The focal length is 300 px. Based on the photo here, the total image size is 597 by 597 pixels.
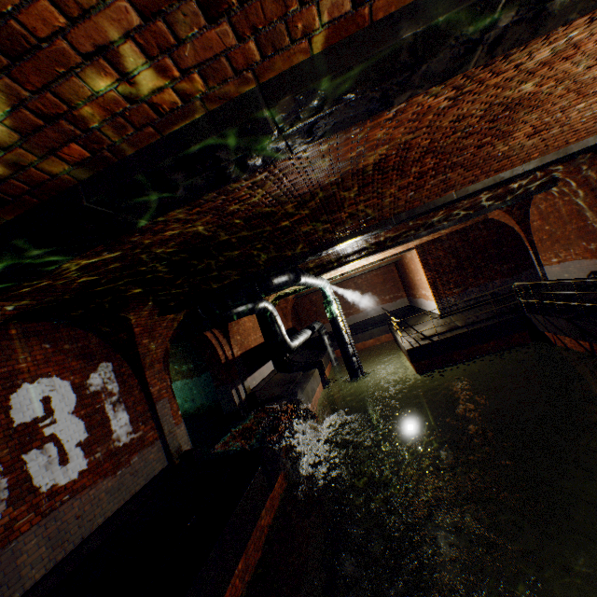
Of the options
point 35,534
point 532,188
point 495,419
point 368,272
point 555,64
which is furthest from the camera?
point 368,272

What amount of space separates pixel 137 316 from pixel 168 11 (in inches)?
259

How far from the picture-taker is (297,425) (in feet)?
34.6

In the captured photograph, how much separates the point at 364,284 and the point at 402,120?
23282mm

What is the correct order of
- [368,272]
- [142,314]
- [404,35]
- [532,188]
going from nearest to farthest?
[404,35]
[142,314]
[532,188]
[368,272]

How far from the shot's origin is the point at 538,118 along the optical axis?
14.6 ft

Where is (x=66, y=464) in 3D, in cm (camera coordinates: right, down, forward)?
(-423, 302, 545)

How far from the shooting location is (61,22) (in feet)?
3.80

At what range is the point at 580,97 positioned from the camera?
4.25m

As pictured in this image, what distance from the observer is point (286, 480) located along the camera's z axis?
845 cm

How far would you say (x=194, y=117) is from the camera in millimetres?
1679

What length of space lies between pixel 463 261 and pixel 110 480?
1606cm

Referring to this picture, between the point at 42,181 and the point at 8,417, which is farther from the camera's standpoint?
the point at 8,417

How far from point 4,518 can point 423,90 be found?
7.37 meters

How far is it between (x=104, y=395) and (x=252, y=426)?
563 centimetres

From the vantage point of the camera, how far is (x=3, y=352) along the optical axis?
513 cm

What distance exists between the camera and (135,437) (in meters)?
6.98

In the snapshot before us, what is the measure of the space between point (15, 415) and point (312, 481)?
29.2 feet

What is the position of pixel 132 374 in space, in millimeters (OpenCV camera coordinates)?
(-4177, 1918, 7531)

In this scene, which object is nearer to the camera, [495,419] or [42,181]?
[42,181]

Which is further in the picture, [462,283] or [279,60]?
[462,283]

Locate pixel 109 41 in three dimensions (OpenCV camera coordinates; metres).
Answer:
(-0.79, -1.08, 1.26)

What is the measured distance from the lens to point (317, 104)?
5.62 ft
